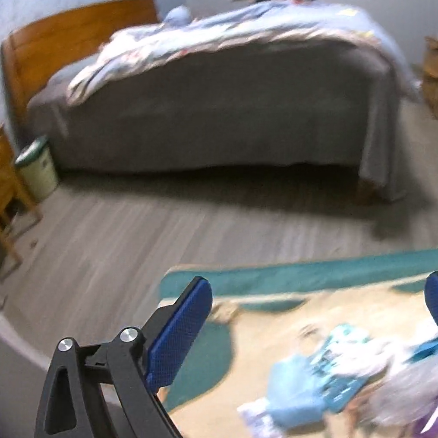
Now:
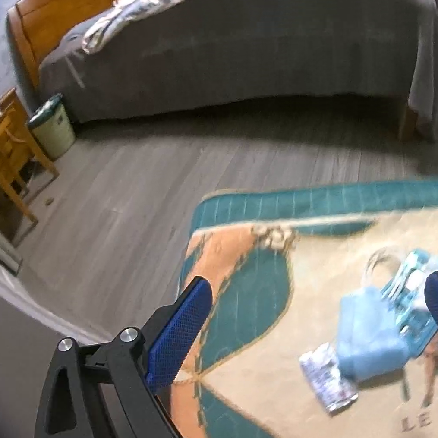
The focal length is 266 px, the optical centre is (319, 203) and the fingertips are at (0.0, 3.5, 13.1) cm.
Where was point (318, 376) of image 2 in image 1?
[253, 422]
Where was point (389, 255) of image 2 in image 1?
[316, 329]
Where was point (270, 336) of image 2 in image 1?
[218, 390]
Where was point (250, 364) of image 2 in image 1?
[202, 410]
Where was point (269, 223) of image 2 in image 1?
[219, 299]
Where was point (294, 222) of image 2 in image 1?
[239, 299]
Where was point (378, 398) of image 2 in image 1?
out of view
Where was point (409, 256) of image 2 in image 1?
[335, 330]
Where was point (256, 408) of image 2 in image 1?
out of view
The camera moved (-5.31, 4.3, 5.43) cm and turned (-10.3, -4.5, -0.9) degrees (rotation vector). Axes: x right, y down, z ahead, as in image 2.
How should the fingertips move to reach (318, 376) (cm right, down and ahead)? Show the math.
In image 1: (253, 422)
Lens distortion: too large to triangulate
Estimated depth ≈ 19.4 cm
Right of the camera ≈ -0.1 cm
Down from the camera ≈ 14.9 cm
From the fingertips = (right, down, depth) - fingertips = (-0.1, 14.9, 19.4) - (0.0, 3.5, 13.1) = (-0.1, 11.4, 6.3) cm
Between the fingers? no
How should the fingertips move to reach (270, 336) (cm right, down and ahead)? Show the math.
In image 1: (218, 390)
Lens distortion: too large to triangulate
Estimated depth ≈ 21.8 cm
Right of the camera ≈ -4.5 cm
Down from the camera ≈ 12.2 cm
From the fingertips = (right, down, depth) - fingertips = (-4.5, 12.2, 21.8) - (0.0, 3.5, 13.1) = (-4.5, 8.7, 8.7) cm
Between the fingers? no
